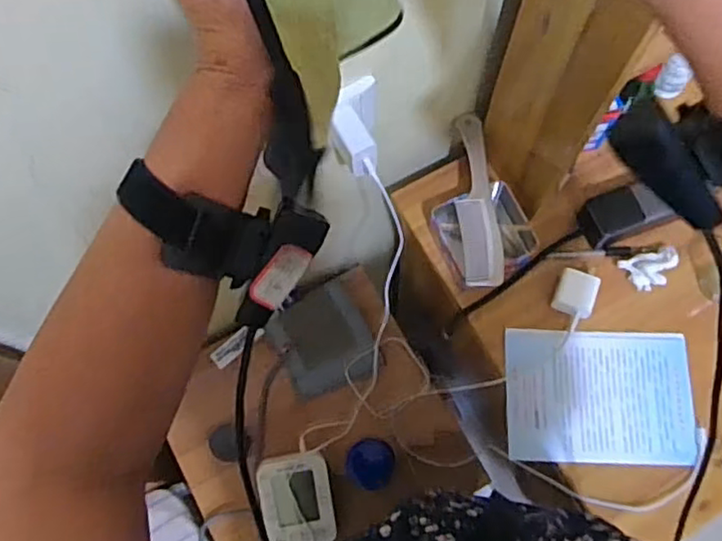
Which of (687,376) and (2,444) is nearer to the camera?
(2,444)

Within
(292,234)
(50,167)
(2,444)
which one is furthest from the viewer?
(50,167)

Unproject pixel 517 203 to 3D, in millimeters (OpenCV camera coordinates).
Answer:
(188, -80, 763)

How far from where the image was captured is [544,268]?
0.769 meters

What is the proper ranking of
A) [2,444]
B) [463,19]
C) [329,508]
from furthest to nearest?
[329,508] → [463,19] → [2,444]

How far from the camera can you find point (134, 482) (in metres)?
0.316

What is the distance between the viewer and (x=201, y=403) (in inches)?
38.63

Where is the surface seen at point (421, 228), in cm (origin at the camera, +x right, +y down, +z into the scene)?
(7.6, -5.3, 80.0)

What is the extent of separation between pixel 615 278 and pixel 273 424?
541 millimetres

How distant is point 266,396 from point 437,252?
0.383 m

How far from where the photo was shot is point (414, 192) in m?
0.814

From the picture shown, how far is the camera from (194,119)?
294 millimetres

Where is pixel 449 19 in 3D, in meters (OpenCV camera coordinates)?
(0.085, -0.240, 0.610)

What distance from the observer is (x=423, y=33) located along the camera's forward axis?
613 millimetres

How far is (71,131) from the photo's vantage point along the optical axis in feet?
1.646

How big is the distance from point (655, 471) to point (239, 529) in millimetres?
591

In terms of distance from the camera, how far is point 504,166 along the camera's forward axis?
79.8 cm

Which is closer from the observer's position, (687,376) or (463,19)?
(463,19)

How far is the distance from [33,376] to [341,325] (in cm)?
73.5

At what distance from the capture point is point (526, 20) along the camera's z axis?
1.918ft

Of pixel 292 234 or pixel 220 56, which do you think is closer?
pixel 220 56

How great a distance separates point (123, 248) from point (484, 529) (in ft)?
1.052

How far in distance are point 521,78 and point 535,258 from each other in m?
0.215
